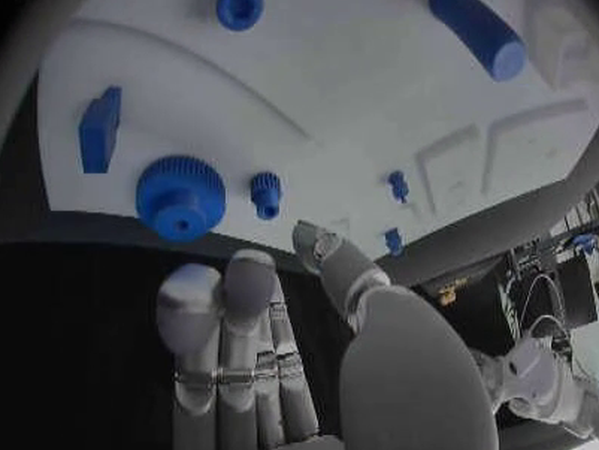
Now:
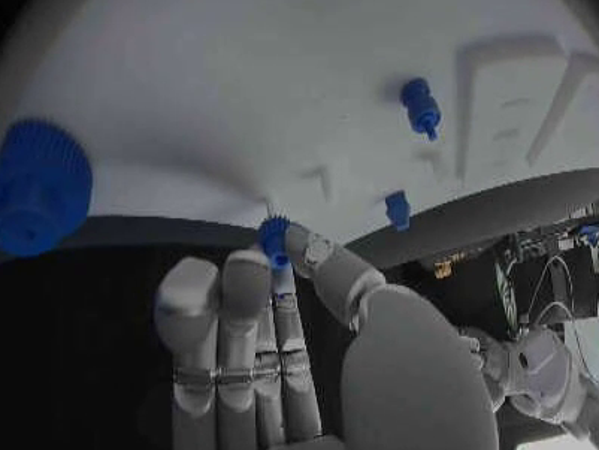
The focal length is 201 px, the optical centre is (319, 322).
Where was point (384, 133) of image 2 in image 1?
[380, 198]
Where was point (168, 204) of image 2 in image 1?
[250, 233]
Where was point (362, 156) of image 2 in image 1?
[367, 211]
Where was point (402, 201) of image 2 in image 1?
[396, 235]
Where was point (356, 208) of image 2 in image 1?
[364, 242]
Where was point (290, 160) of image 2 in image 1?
[327, 214]
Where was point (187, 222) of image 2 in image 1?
[255, 246]
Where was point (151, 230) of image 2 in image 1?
[229, 249]
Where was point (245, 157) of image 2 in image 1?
[304, 212]
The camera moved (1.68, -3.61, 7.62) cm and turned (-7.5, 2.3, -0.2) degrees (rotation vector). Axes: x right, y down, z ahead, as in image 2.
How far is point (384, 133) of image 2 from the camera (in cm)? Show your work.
Match in image 1: (380, 198)
Lens distortion: too large to triangulate
Depth by eye ≈ 8.7 cm
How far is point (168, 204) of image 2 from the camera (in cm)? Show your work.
Match in image 1: (250, 233)
Lens distortion: too large to triangulate
Depth by eye ≈ 9.2 cm
